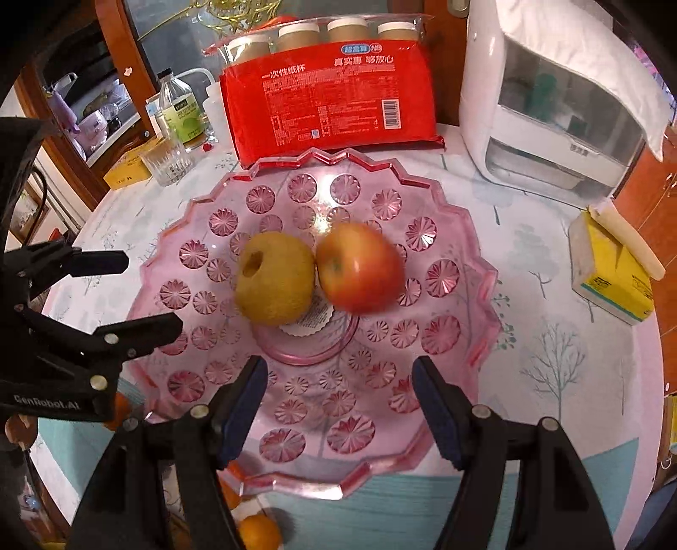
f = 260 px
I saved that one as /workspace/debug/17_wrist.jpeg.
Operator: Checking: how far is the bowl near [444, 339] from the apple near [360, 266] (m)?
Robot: 0.072
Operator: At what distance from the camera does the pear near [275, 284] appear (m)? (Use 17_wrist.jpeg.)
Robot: 0.173
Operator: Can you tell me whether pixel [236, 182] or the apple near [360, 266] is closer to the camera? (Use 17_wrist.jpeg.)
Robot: apple near [360, 266]
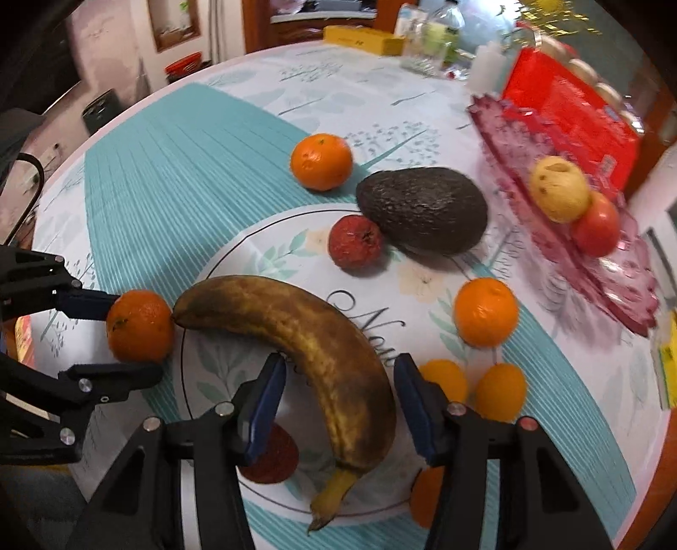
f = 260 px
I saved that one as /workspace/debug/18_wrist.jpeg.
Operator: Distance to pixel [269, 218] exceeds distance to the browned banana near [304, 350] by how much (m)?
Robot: 0.060
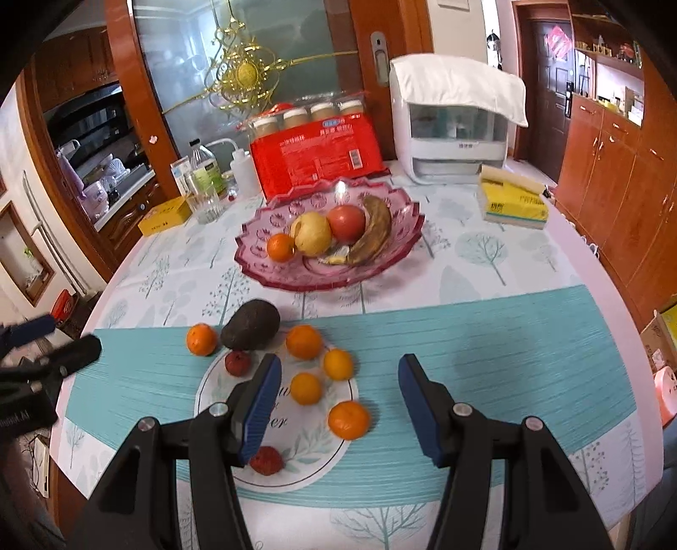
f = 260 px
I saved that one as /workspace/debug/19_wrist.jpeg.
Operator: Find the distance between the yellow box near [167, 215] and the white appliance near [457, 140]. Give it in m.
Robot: 0.744
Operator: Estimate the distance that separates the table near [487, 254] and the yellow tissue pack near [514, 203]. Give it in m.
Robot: 0.126
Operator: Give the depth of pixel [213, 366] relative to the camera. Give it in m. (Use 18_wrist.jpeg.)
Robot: 0.127
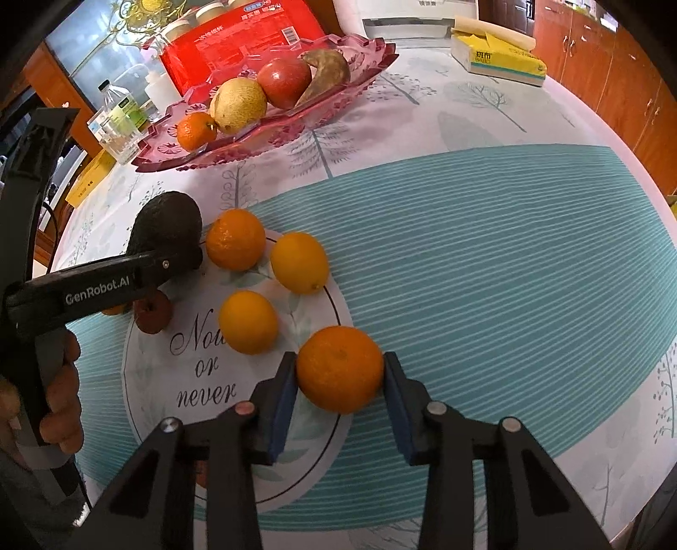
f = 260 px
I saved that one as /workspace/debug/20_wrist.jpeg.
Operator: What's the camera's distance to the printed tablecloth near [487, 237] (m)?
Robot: 0.142
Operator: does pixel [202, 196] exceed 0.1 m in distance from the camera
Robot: yes
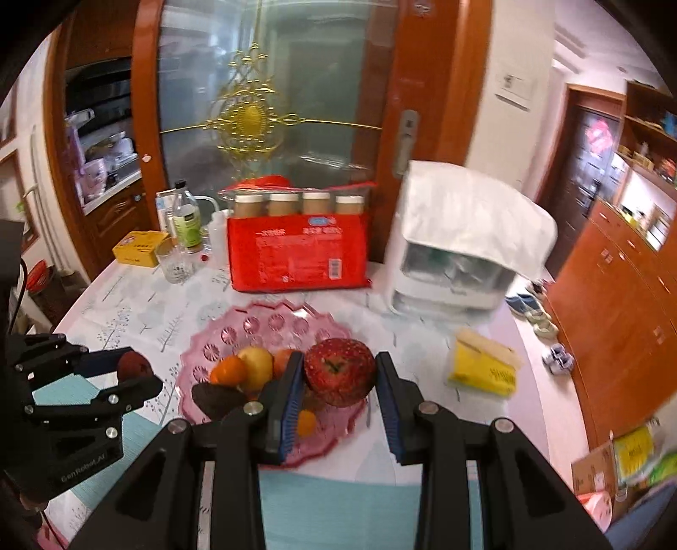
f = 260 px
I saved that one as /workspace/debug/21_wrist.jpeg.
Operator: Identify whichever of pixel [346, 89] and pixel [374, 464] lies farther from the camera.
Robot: pixel [346, 89]
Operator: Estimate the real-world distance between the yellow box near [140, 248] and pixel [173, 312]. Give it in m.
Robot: 0.257
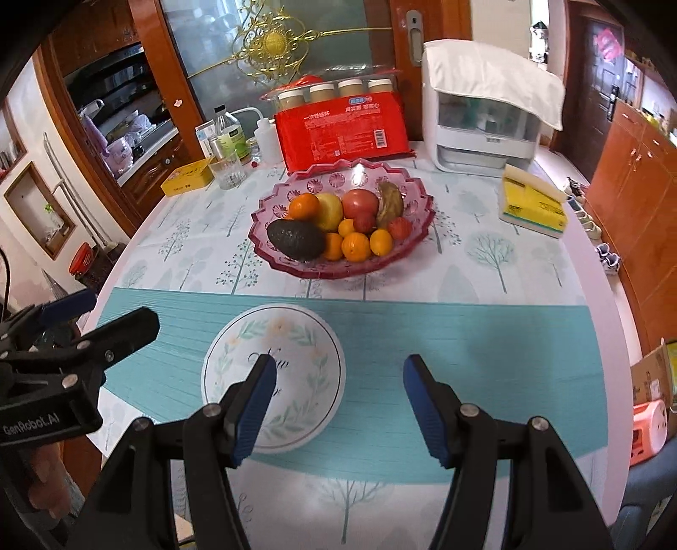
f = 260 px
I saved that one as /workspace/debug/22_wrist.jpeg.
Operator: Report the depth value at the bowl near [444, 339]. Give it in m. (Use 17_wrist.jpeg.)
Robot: 0.151
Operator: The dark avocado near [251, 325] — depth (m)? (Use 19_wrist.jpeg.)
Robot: 0.281
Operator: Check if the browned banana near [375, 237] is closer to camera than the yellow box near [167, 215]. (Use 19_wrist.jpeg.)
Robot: yes
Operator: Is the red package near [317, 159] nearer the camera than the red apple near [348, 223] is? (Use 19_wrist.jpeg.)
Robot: no
